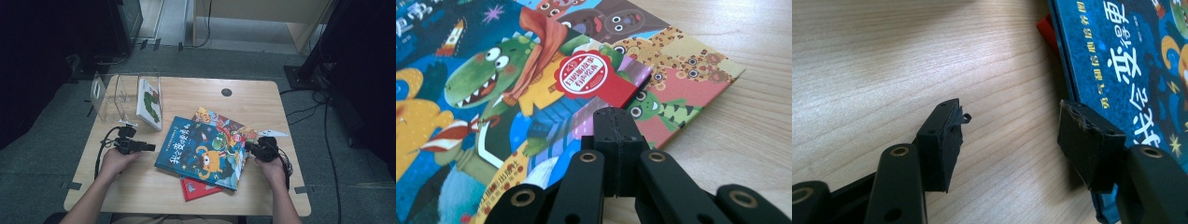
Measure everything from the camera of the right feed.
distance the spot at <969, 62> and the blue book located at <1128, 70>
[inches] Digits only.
4.6
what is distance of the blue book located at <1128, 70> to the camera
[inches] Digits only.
5.8
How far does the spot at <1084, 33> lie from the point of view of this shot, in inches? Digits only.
5.2
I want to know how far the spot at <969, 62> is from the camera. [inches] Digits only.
4.7
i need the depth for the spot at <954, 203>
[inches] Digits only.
4.0
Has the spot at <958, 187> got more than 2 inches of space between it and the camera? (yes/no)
Yes.
